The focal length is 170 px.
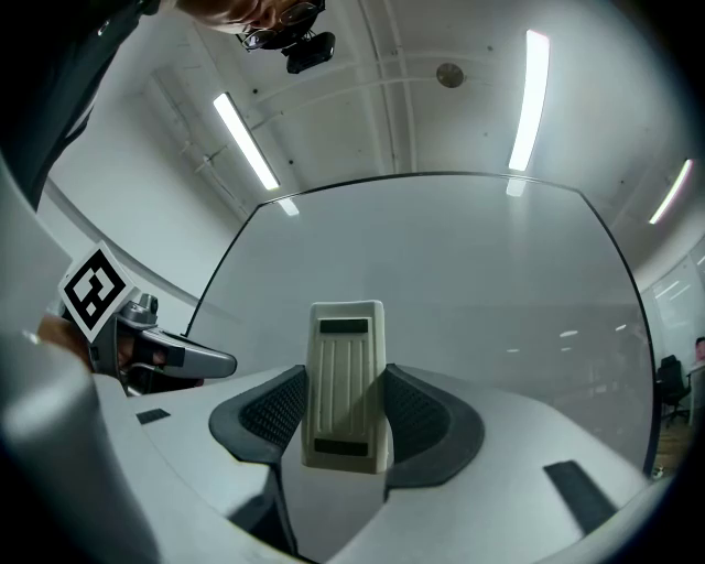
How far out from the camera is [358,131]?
65.33 inches

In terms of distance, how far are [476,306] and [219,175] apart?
347.1cm

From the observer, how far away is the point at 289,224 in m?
0.447

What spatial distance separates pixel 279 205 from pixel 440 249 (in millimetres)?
532

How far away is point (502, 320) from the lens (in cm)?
19.1

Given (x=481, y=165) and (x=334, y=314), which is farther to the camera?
(x=481, y=165)

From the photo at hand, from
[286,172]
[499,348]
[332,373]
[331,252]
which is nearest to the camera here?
[332,373]

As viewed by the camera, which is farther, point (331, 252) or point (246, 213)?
point (246, 213)

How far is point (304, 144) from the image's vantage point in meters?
1.857

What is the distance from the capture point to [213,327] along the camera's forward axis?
328 millimetres

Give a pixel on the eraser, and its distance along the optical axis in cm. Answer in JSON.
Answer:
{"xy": [347, 380], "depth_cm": 9.2}

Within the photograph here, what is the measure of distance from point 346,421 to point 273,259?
380 millimetres

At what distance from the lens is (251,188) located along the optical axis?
2375 millimetres

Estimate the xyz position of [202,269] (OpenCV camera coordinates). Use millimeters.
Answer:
(-2363, -158, 2105)

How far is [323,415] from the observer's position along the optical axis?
85 millimetres

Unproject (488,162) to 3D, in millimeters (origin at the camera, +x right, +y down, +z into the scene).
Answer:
(1834, -1572, 1579)

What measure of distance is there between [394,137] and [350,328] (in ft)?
7.750

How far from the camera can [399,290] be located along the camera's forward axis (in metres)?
0.262
